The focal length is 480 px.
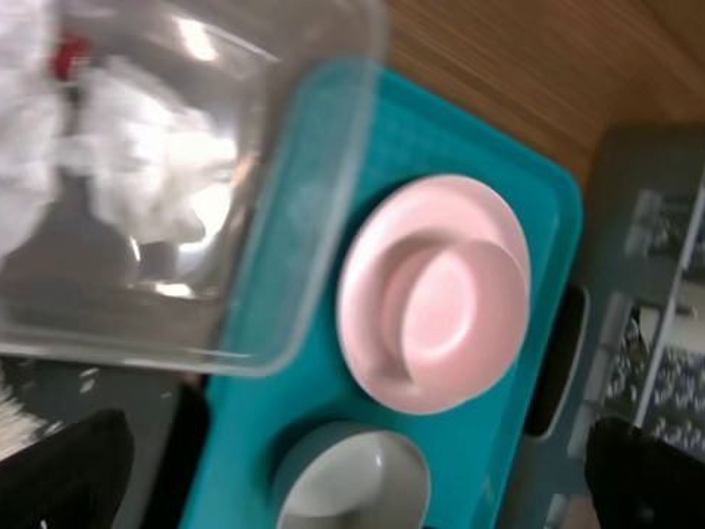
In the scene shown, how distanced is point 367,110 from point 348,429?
215 millimetres

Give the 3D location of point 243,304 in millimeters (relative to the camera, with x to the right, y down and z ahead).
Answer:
(-68, 25, 298)

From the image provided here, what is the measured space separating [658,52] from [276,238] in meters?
0.476

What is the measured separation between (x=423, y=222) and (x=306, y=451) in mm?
186

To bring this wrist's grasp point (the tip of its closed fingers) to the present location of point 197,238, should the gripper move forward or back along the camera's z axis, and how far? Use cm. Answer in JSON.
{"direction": "forward", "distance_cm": 16.8}

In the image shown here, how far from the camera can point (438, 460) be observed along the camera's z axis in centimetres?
41.7

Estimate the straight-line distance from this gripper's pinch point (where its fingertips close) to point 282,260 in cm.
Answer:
17.8

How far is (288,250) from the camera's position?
25.9 centimetres

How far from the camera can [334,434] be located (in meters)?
0.326

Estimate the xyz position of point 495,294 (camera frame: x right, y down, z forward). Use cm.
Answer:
(11.7, 2.5, 38.6)

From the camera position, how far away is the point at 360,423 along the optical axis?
0.354 meters

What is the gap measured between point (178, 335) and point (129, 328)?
0.028 m

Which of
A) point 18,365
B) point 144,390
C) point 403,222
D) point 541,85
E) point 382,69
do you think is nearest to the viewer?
point 18,365

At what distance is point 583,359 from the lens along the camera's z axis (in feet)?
1.425

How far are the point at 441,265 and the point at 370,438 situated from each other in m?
0.144

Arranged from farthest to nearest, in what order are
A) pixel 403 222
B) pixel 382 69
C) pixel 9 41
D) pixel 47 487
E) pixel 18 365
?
pixel 403 222 → pixel 382 69 → pixel 18 365 → pixel 9 41 → pixel 47 487

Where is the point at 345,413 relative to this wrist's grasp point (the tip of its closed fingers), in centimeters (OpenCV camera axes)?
(-0.6, 7.9, 26.7)

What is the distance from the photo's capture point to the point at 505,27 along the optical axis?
391 millimetres

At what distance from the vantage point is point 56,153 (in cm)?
22.7

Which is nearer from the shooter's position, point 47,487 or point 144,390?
point 47,487

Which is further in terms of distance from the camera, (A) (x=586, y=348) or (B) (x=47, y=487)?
(A) (x=586, y=348)

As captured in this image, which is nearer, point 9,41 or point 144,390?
point 9,41

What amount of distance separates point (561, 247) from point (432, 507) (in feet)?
0.874

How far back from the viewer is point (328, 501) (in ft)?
1.185

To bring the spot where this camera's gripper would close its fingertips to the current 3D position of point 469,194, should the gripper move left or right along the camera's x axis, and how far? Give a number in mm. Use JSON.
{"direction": "right", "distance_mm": 91}

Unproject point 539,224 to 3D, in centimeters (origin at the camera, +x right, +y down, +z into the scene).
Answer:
(17.4, -3.7, 43.9)

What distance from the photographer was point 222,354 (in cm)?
21.6
